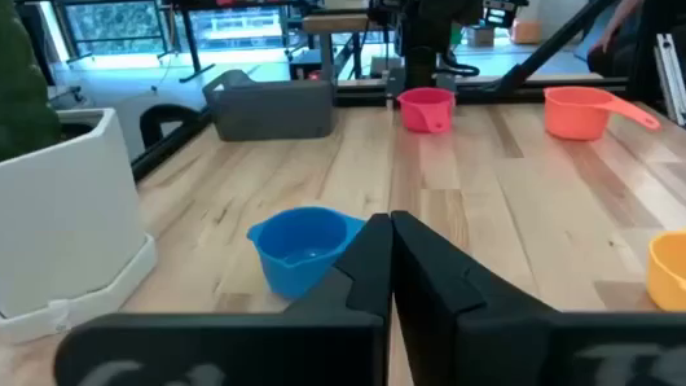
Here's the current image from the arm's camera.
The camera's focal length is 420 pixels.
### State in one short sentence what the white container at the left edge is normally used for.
It is normally used for holding a growing plant.

### Find the depth of the red cup near (423, 109).
About 60.5 cm.

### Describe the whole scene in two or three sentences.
A black gripper reaches over a light wooden table that holds blue, pink, coral-red and yellow-orange cups. A grey bin sits near the back of the table, and a white planter with a green plant stands on the left. Behind the table are black equipment, a bright floor and windows.

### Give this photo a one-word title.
Cups

### Planning a pinch grasp: is the red cup near (423, 109) narrower than the 3.1 cm finger gap?
Nope

